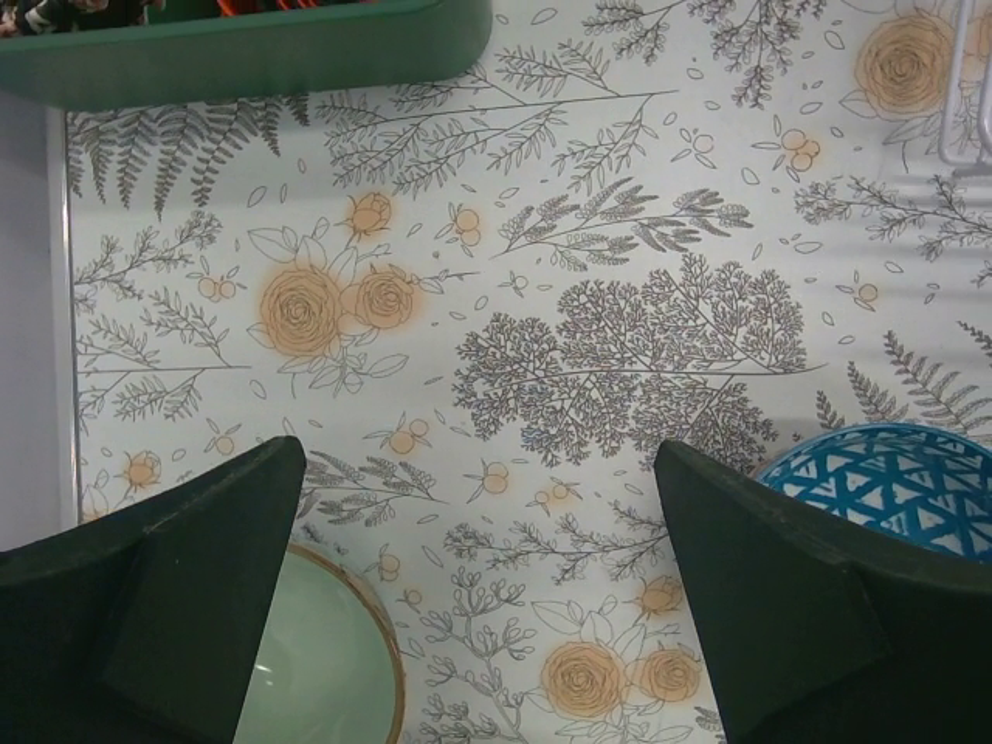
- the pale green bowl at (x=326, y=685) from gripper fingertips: 18.2 centimeters
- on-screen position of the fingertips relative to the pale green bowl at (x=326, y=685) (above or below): above
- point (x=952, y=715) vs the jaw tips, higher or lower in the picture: lower
